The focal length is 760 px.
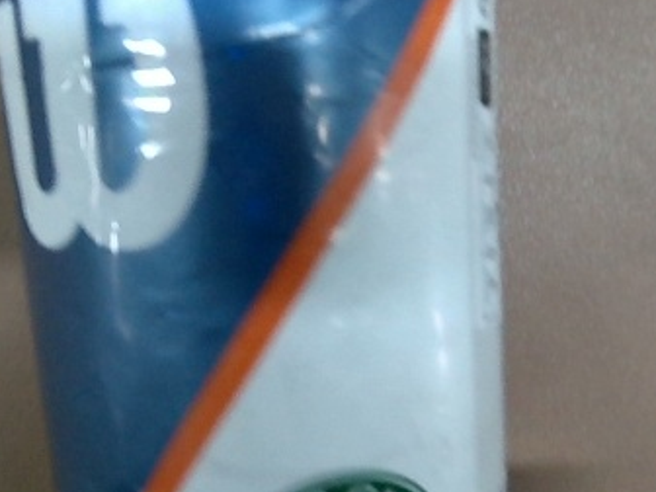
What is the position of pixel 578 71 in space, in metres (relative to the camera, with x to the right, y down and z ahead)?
(0.052, -0.036, 0.154)

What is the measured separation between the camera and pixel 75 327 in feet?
0.327

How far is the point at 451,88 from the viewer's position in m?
0.096

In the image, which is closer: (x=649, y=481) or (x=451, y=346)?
(x=451, y=346)

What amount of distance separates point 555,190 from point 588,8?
3.7cm

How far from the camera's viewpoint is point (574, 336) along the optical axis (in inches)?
6.38

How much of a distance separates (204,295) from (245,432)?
1.8 cm

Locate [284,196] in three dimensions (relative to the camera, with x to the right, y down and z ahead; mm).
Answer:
(-5, -6, 91)

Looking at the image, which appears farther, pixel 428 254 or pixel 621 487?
pixel 621 487

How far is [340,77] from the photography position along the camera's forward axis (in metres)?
0.090

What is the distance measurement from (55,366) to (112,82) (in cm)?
3.9

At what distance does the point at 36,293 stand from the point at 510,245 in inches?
3.75

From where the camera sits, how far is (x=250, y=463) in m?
0.095

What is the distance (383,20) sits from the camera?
9.1 cm

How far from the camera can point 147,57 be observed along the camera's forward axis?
3.55 inches

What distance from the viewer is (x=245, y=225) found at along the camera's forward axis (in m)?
0.091

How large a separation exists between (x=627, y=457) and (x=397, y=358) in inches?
3.85

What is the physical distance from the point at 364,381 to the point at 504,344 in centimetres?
7.5

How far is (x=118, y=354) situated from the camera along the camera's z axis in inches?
3.81

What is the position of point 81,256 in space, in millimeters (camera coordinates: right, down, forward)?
(-31, 1, 97)
